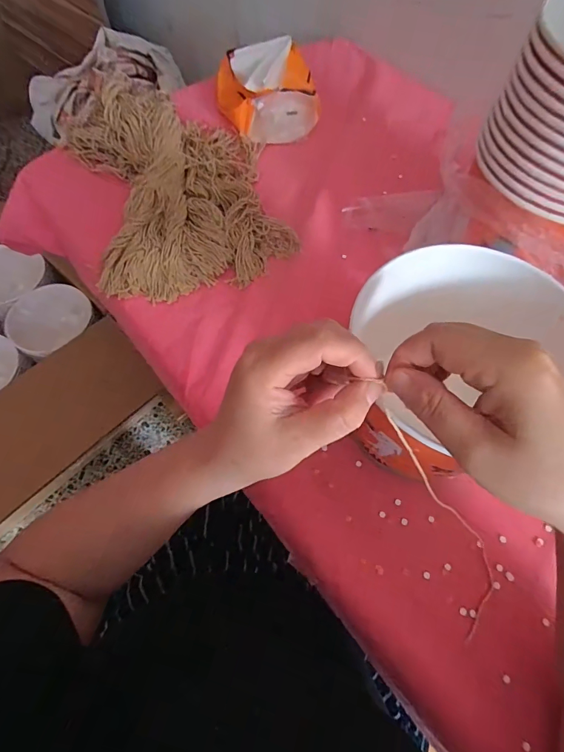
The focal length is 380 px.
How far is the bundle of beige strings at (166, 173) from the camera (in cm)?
46.3
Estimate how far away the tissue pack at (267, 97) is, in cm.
52.3
